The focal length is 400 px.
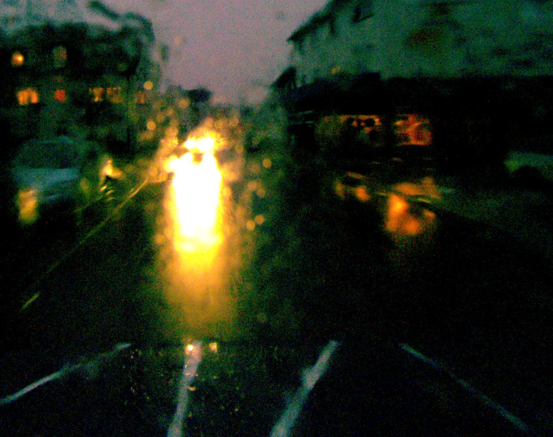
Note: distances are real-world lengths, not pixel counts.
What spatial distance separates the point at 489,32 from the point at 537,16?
2.19 meters

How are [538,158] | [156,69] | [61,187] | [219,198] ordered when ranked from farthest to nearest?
1. [156,69]
2. [538,158]
3. [219,198]
4. [61,187]

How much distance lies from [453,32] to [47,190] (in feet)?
69.5

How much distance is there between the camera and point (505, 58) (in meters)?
21.1

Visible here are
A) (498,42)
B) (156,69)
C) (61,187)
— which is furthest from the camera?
(156,69)

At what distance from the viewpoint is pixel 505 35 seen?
68.5 ft

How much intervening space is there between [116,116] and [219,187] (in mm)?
21733

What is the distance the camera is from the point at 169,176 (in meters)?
15.8

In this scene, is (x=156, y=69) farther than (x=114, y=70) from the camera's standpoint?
Yes

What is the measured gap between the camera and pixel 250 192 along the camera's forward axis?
11.1 metres

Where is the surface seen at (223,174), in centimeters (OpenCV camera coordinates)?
(-214, -167, 1568)

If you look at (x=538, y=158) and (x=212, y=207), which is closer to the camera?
(x=212, y=207)

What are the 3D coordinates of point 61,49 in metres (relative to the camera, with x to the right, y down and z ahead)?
(-17.35, -13.33, 28.36)

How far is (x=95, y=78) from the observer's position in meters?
28.9

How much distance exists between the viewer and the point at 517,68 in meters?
21.3

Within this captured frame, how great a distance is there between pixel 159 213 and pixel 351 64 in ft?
66.3

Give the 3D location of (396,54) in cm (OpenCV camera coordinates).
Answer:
(600, -829, 2094)

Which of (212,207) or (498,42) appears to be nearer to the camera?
(212,207)

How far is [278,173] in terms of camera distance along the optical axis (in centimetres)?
1616

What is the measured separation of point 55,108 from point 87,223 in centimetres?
2766

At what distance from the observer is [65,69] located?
2880cm

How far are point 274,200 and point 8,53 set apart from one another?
1049 inches

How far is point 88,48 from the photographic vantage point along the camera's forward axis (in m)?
30.3
